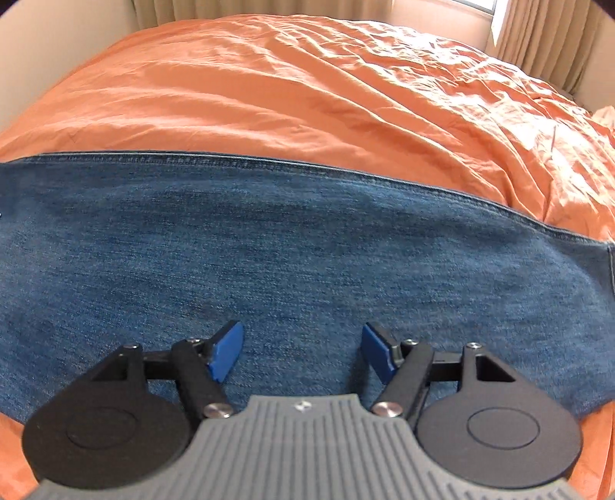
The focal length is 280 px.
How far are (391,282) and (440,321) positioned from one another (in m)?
0.042

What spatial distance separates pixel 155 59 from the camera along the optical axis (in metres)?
0.425

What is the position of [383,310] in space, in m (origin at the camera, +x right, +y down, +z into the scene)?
(0.048, 0.031, 0.169)

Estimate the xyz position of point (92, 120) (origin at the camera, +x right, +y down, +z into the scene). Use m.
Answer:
(-0.297, -0.193, 0.290)

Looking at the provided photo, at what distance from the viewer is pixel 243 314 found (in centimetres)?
16.4

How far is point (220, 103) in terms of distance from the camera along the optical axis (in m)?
0.291

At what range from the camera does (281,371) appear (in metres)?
0.147

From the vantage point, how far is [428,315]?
0.553ft

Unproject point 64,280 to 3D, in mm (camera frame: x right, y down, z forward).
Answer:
(-185, 17, 167)

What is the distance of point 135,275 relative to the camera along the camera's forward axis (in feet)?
0.570

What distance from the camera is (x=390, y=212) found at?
20.8cm

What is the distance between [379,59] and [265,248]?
17.32 inches

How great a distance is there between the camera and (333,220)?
20.2 centimetres

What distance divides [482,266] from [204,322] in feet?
0.644

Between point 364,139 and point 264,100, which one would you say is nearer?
point 364,139

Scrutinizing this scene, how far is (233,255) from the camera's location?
186 millimetres

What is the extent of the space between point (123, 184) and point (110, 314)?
12.9 cm

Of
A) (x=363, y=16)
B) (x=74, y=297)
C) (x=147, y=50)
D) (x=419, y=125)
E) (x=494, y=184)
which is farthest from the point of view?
(x=363, y=16)

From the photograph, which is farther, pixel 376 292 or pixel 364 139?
pixel 364 139

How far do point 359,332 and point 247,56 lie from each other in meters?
0.470

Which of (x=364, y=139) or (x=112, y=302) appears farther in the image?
(x=364, y=139)

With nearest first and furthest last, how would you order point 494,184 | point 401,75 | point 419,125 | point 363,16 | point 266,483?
point 266,483, point 494,184, point 419,125, point 401,75, point 363,16

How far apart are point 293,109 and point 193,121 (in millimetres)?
111
